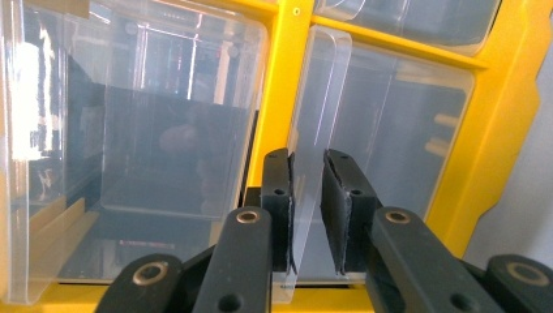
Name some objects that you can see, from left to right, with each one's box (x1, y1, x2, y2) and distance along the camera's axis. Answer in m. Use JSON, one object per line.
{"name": "yellow plastic organizer frame", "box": [0, 0, 553, 313], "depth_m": 0.118}
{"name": "clear plastic bin", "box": [288, 26, 473, 283], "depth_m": 0.126}

